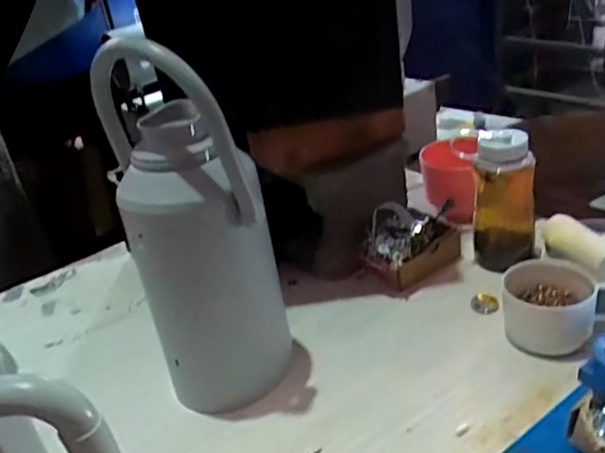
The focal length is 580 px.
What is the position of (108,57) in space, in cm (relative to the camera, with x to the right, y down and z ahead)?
(-19.3, -16.8, 57.7)

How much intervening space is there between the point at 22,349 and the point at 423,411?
0.614 meters

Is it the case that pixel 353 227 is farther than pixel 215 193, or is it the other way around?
pixel 353 227

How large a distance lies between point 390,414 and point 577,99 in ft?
7.265

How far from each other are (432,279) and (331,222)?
17.6cm

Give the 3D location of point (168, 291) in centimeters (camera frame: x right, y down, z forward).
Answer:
(-15.0, 7.2, 64.5)

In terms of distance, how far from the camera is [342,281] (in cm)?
95.1

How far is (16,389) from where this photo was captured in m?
0.354

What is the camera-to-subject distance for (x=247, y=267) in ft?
2.133

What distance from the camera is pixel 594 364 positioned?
43.5 cm

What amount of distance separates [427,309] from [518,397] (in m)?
0.203

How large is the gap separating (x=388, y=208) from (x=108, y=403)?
0.529 meters

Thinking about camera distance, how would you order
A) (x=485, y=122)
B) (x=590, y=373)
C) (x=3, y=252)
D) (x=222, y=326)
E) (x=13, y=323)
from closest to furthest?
1. (x=590, y=373)
2. (x=222, y=326)
3. (x=13, y=323)
4. (x=3, y=252)
5. (x=485, y=122)

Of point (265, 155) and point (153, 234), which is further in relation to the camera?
point (265, 155)

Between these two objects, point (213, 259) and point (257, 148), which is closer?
point (213, 259)

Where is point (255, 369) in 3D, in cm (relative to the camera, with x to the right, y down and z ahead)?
(-5.8, 17.4, 70.3)

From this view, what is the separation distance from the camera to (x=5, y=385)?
13.90 inches

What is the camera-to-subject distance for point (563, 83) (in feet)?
7.261

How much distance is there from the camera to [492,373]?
2.347ft

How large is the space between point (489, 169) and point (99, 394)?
681mm

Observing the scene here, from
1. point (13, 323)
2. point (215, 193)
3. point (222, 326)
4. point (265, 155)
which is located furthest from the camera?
point (13, 323)

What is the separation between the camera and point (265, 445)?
656mm

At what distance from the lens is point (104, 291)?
1.007 meters
